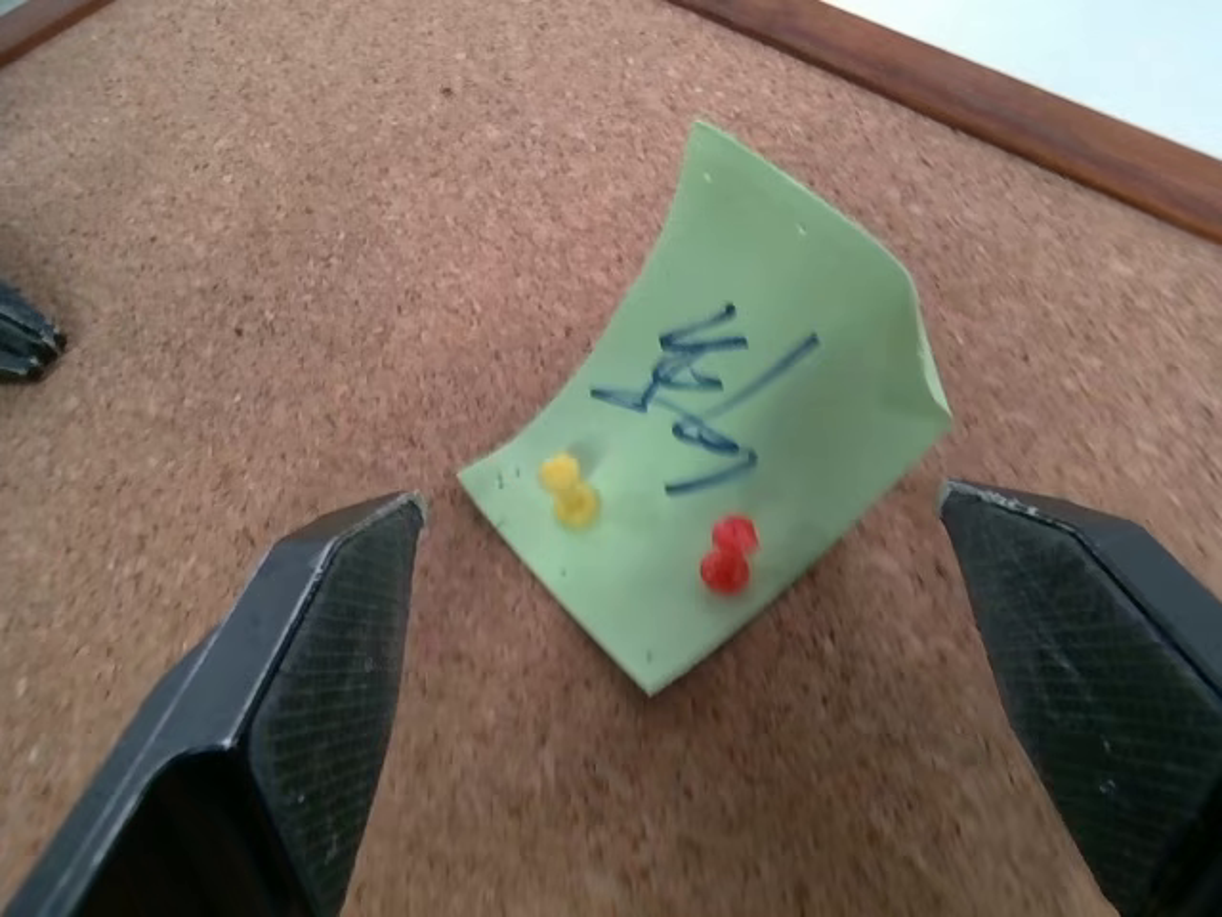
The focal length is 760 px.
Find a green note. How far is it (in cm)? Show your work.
Position in the image: (743, 411)
Edge pixels: (611, 316), (835, 540)
Apparent size = sqrt((835 - 611)^2 + (540 - 316)^2) = 317 px
Actual size: about 5.8 cm
Depth = focal length * actual size / apparent size = 760 * 5.8 / 317 = 13.9 cm
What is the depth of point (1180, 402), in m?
0.124
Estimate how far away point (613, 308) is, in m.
0.146
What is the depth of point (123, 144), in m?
0.188
